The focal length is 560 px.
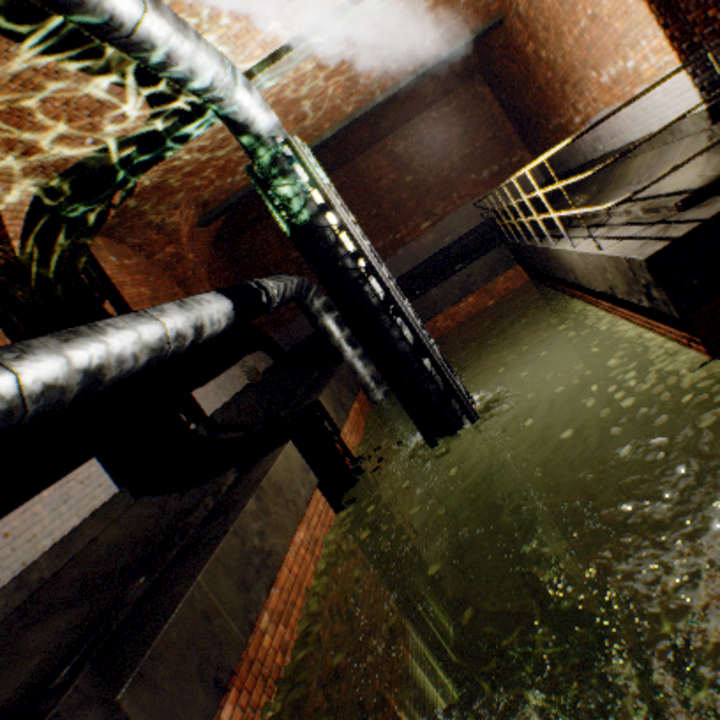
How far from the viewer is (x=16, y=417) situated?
12.6 feet

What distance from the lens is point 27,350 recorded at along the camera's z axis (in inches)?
163

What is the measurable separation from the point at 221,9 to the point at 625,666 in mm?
9776

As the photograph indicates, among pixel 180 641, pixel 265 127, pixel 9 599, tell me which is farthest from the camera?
pixel 265 127

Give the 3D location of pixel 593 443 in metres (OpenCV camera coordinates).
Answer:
(5.42, 1.88, 12.81)

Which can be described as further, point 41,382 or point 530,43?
point 530,43

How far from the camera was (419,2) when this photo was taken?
9.17 metres

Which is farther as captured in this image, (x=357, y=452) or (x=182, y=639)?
(x=357, y=452)

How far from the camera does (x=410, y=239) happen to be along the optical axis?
17160 mm

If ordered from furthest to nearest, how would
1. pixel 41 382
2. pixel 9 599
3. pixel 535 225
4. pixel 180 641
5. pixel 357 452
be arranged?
pixel 535 225 > pixel 357 452 > pixel 9 599 > pixel 180 641 > pixel 41 382

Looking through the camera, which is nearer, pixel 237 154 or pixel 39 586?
pixel 39 586

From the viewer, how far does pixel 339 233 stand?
7.51 meters

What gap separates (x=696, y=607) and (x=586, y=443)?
5.68 meters

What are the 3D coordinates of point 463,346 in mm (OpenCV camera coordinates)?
(2912, -430, 15470)

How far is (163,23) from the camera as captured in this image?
191 inches

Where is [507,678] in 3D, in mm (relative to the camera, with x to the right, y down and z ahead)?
(2178, 4530, 8547)

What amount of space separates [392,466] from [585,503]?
13.2 feet

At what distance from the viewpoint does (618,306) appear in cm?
734

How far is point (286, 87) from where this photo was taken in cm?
946

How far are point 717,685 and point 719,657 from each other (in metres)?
0.33

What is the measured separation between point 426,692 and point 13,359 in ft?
20.7

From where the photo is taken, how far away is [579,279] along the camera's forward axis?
27.3 ft

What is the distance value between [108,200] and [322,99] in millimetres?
4471
